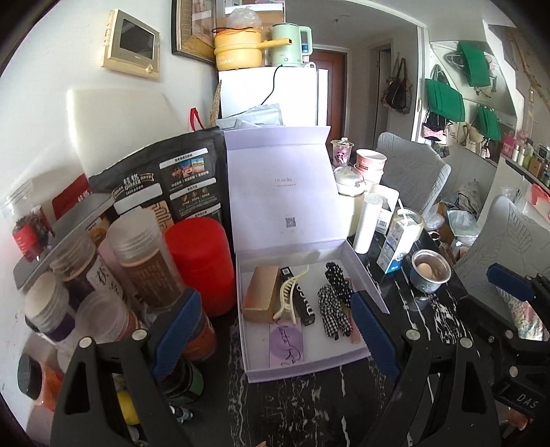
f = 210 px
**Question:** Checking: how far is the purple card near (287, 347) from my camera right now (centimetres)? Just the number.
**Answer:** 27.8

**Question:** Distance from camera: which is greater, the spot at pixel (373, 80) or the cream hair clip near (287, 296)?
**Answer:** spot at pixel (373, 80)

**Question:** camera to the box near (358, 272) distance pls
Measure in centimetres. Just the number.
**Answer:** 36.7

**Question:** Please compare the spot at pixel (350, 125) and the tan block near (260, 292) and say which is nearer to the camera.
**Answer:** tan block near (260, 292)

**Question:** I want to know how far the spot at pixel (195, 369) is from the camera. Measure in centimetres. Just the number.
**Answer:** 23.3

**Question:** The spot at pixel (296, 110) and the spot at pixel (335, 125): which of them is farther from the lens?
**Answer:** spot at pixel (335, 125)

